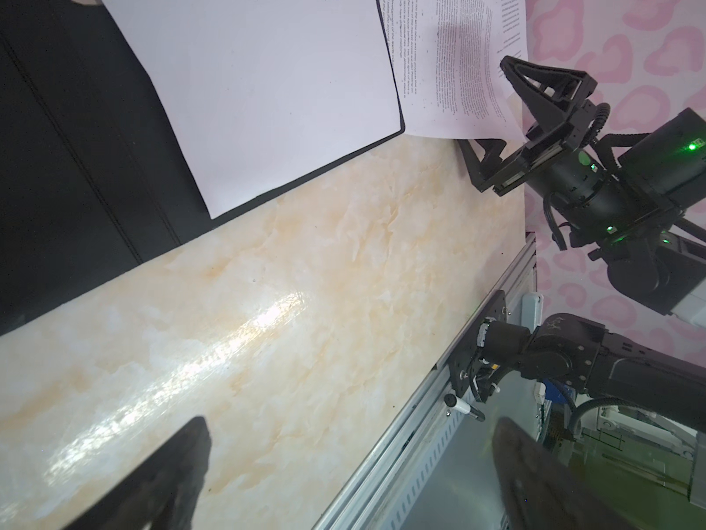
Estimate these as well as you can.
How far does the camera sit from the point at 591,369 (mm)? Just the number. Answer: 351
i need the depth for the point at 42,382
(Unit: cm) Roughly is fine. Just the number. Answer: 13
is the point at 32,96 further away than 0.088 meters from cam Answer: Yes
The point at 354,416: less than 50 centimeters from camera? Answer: Yes
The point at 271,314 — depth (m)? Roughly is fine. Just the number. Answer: 0.21
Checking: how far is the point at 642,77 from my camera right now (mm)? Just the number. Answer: 483
